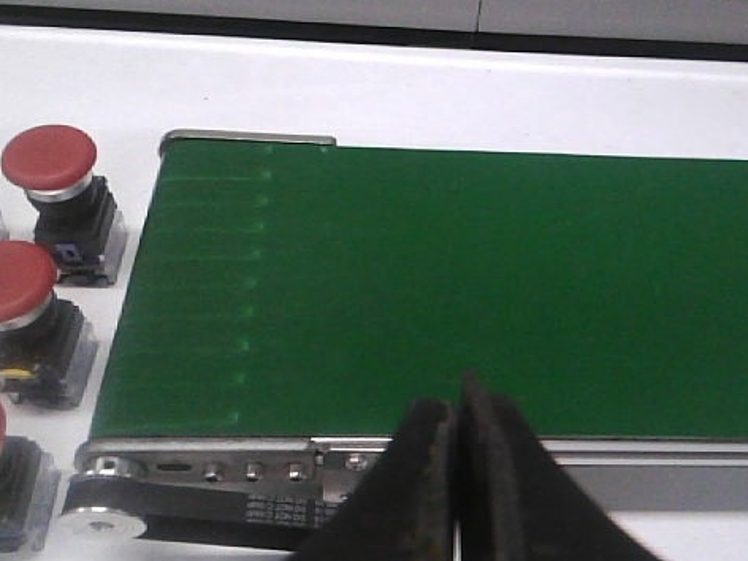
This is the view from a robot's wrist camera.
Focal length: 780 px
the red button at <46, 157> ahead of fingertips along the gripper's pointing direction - 9.6 in.
